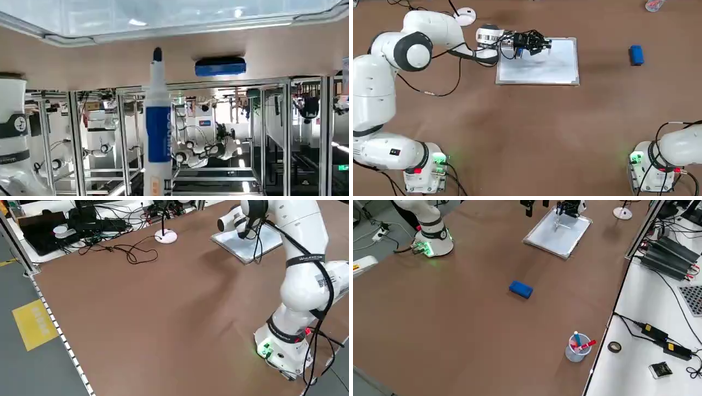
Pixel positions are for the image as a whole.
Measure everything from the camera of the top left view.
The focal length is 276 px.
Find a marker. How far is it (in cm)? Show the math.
Pixel: (156, 178)
Edge pixels: (144, 175), (172, 174)
Apparent span = √((172 − 144)² + (175 − 174)²) = 28 px
Real span ≈ 1.3 cm
Depth = focal length × real span / apparent span = 276 × 1.3 / 28 = 12.8 cm
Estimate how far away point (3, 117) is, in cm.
64.5
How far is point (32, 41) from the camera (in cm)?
33.4
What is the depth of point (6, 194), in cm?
63.8
